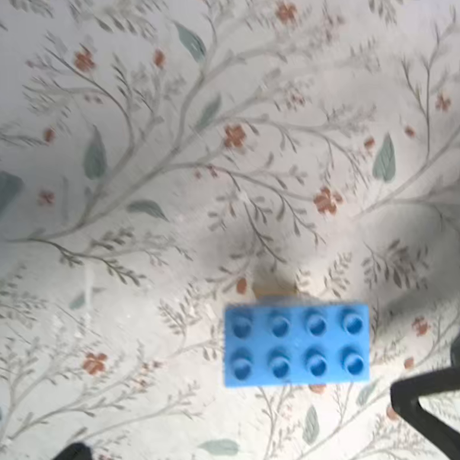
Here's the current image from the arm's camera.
**What's the end-to-end length of the blue brick located at (284,344)? (Unit: cm)**
6.2 cm

